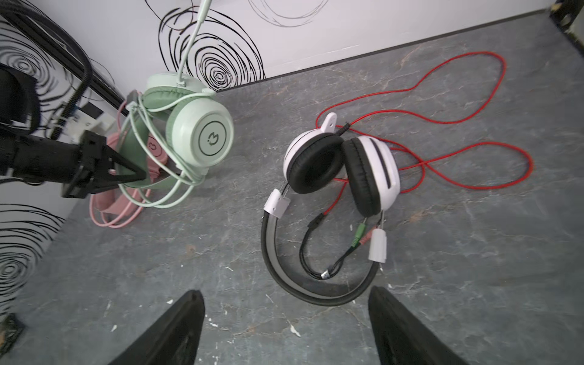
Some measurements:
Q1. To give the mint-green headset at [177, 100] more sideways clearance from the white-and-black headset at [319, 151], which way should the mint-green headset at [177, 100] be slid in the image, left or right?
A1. Left

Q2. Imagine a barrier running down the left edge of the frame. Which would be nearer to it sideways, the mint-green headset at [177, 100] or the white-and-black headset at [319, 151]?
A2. The mint-green headset

